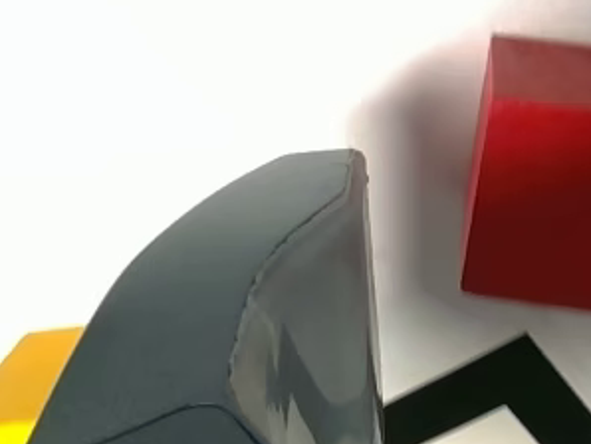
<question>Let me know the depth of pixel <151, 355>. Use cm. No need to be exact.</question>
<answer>roughly 8 cm</answer>
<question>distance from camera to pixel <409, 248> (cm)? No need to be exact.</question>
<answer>roughly 19 cm</answer>
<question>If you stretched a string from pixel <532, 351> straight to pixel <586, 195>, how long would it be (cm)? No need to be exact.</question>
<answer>roughly 8 cm</answer>
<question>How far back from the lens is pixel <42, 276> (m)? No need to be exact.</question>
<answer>roughly 0.22 m</answer>
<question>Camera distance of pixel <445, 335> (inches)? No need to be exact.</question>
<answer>roughly 8 in</answer>
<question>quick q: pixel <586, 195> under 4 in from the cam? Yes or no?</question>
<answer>no</answer>
